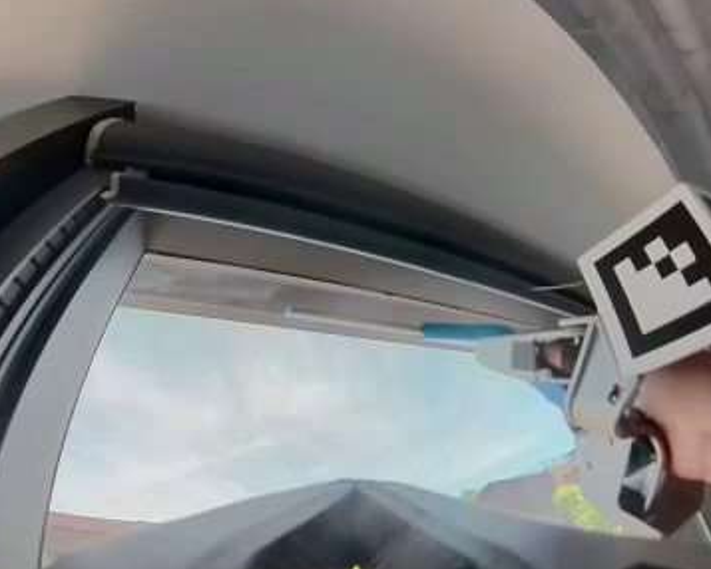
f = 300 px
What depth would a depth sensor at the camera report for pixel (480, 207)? approximately 0.397 meters
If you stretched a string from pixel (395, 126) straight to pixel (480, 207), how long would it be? approximately 0.166 meters
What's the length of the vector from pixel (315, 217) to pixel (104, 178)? approximately 0.142 meters
